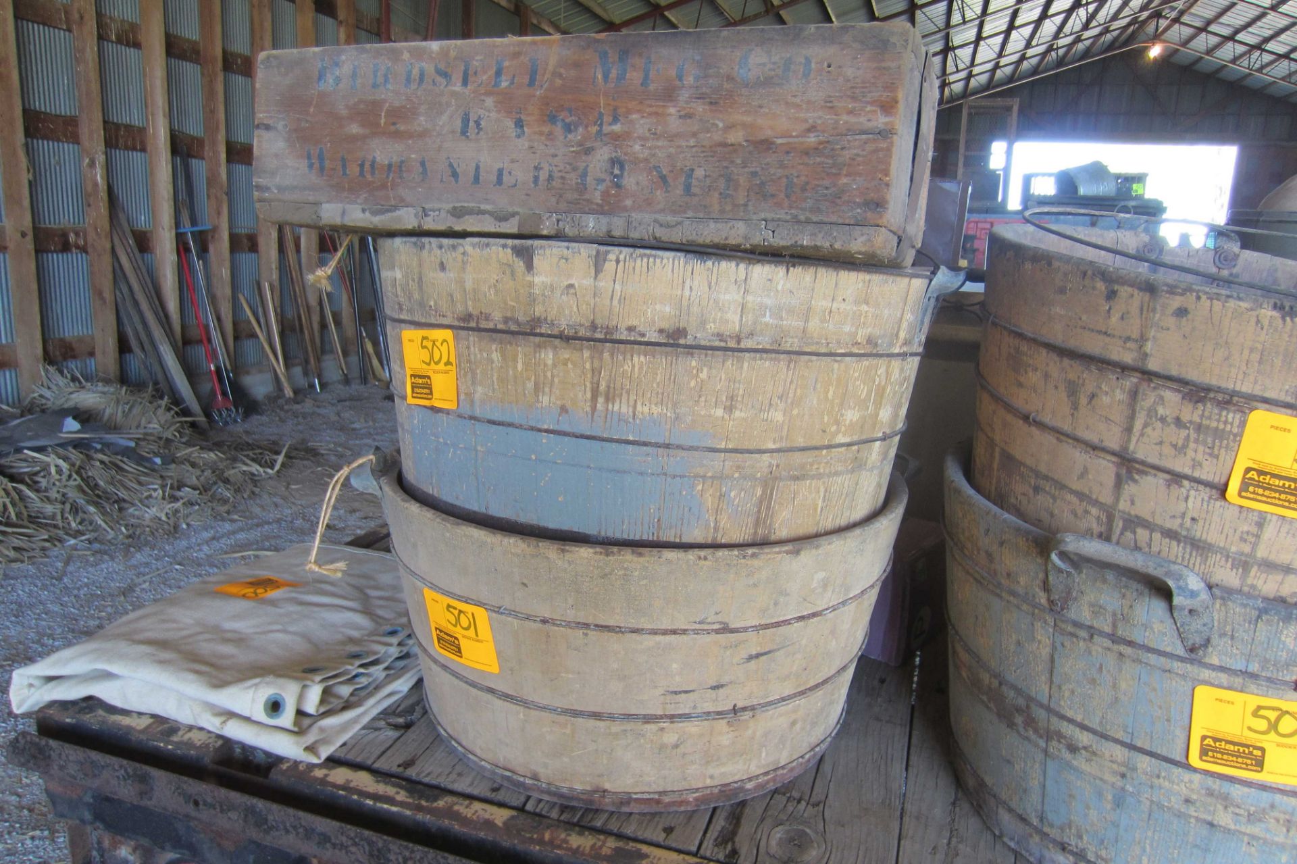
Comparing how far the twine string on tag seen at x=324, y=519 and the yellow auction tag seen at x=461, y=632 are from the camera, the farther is the twine string on tag.
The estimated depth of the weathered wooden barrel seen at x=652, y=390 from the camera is 32.8 inches.
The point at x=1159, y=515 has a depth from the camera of 32.3 inches.
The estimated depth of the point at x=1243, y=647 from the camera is 30.8 inches.
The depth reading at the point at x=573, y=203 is 32.3 inches.
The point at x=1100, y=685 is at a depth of 33.5 inches.
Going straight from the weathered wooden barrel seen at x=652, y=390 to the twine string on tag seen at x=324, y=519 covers 16.9 inches.
